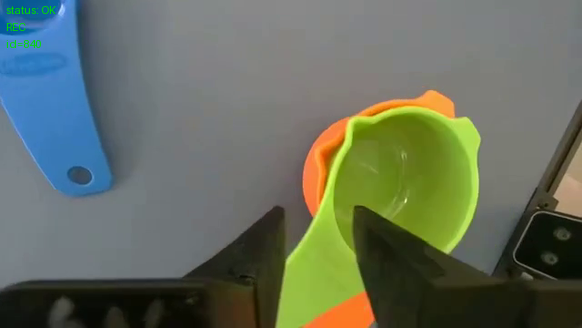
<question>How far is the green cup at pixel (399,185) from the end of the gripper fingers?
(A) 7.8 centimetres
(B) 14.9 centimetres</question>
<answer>A</answer>
